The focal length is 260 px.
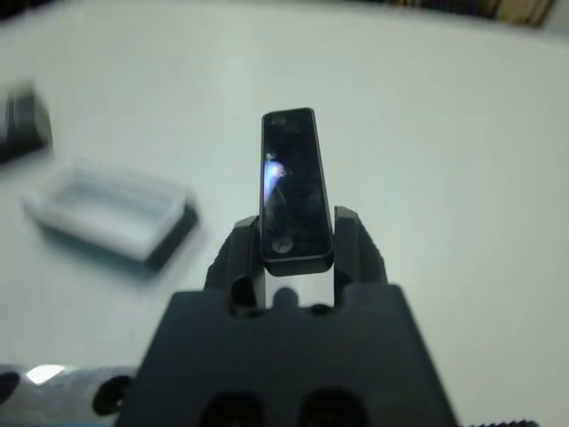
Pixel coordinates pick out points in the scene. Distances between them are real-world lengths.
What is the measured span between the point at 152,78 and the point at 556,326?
455 mm

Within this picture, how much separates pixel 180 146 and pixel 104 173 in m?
0.067

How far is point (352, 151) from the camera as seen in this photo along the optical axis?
23.5 cm

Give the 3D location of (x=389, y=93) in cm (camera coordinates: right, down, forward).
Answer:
(10.8, -15.1, 29.7)

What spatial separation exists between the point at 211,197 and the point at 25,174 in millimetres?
179

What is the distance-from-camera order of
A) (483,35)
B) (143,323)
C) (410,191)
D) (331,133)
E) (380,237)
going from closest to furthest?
(143,323) < (380,237) < (410,191) < (331,133) < (483,35)

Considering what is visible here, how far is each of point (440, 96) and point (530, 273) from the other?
219 mm

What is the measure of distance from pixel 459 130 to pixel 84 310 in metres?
0.328

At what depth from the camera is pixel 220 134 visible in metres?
0.256

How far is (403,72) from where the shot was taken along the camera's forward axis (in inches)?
12.98

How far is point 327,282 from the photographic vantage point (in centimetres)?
15.9

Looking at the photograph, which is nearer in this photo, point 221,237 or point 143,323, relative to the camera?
point 143,323

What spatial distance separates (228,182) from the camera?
21.4 centimetres

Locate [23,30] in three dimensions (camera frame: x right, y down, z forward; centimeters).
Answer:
(-60.6, -44.4, 54.8)

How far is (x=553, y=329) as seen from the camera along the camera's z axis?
0.137 metres

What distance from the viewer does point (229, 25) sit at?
0.466 metres

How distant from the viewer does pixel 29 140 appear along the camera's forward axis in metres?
0.222

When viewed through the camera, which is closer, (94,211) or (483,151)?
(94,211)

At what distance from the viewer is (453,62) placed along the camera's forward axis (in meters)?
0.346

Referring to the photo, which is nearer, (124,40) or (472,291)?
(472,291)

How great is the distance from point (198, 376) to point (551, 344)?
0.177m

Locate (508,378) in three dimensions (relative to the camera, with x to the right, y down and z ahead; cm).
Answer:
(10.4, 7.3, 12.5)

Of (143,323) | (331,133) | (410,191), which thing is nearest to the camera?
(143,323)
